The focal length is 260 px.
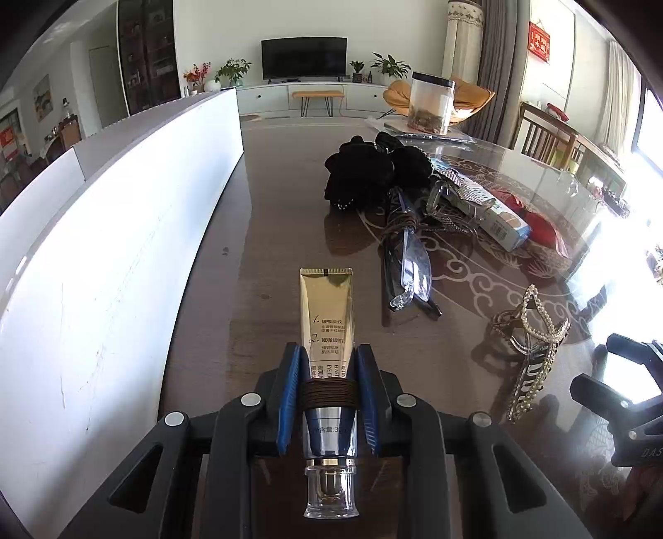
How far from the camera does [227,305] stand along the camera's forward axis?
6.01 inches

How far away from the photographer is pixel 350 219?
0.692 ft

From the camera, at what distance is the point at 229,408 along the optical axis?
70 millimetres

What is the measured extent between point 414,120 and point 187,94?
9.922ft

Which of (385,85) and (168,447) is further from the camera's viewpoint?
(385,85)

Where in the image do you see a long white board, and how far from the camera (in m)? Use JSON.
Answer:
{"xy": [124, 248], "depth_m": 0.090}

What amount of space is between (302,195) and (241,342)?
0.16 m

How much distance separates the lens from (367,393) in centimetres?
8.1

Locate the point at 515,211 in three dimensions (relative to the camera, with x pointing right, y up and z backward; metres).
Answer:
(0.207, 0.083, -0.212)

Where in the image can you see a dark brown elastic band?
(328, 392)

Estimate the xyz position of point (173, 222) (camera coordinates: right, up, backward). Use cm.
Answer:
(-9.8, 4.2, -14.1)

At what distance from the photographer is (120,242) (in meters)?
0.09

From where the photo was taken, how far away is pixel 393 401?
7.6 centimetres

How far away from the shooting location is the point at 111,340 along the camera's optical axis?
0.255 feet

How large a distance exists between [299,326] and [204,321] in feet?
0.20

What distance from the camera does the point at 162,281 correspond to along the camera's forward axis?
0.418 feet

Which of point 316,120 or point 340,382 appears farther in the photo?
point 316,120

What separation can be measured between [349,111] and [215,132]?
271.5 cm
